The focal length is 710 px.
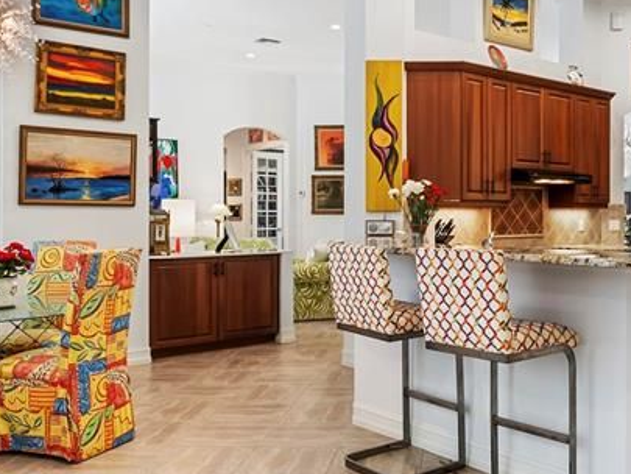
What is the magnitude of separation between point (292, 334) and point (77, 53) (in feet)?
10.4

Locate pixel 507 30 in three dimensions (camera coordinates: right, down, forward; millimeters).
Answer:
(1791, -1920, 6310)

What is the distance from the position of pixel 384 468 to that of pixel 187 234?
23.6 feet

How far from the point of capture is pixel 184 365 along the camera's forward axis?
6.04 meters

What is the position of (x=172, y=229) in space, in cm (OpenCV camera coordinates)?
(-187, -12, 1022)

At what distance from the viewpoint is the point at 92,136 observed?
19.0ft

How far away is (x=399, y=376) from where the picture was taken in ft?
13.1

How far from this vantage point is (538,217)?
260 inches

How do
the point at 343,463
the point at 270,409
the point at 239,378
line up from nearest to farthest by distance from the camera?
1. the point at 343,463
2. the point at 270,409
3. the point at 239,378

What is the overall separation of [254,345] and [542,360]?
4.14 meters

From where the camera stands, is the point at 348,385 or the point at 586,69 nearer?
the point at 348,385

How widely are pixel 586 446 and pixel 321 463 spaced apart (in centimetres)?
132

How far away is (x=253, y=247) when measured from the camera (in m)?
7.52

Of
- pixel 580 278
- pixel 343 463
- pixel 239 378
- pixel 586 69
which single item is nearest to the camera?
pixel 580 278

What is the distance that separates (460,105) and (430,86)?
0.28 meters

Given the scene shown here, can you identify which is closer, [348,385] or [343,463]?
[343,463]

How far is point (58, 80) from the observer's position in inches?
222

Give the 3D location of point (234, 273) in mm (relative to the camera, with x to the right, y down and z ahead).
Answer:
(-684, 323, 6741)

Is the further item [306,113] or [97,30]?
[306,113]

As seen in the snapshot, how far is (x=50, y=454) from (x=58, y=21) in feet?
10.6

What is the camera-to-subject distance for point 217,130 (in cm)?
1134

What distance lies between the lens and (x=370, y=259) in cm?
336

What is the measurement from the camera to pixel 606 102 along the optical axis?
674 cm
